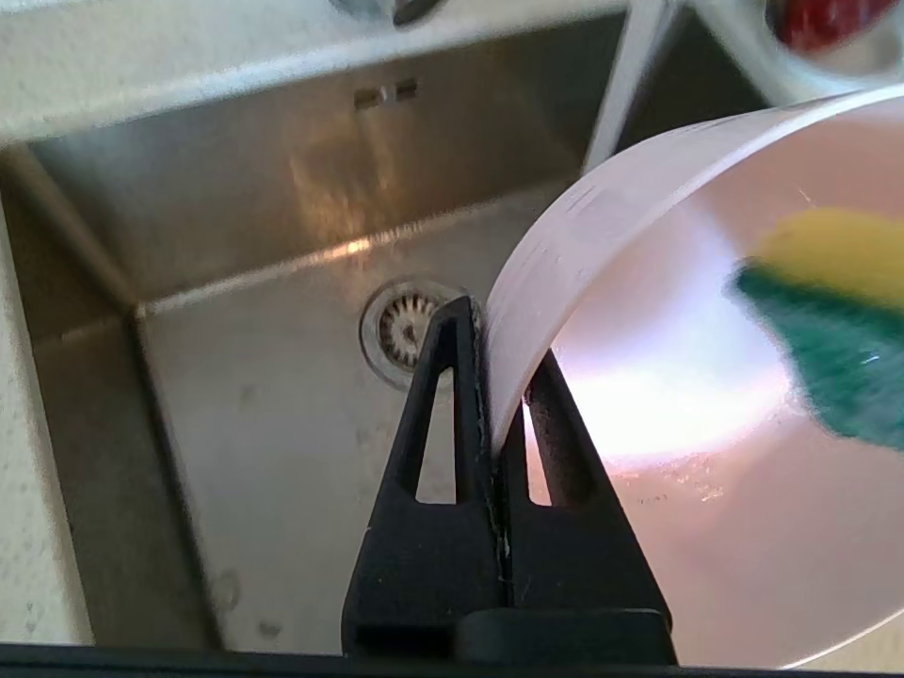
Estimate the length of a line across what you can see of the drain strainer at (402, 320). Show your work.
Real size ≈ 10.3 cm
Opposite edges: (373, 369), (428, 280)
Apparent size = √((428 - 373)² + (369 - 280)²) = 105 px
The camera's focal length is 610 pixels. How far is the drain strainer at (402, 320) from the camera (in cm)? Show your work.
Depth = focal length × real size / apparent size = 610 × 10.3 / 105 = 59.8 cm
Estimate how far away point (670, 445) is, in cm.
18.3
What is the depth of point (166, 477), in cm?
47.6
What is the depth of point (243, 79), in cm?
37.7
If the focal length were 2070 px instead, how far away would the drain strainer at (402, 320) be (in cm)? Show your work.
Depth = focal length × real size / apparent size = 2070 × 10.3 / 105 = 203.1 cm
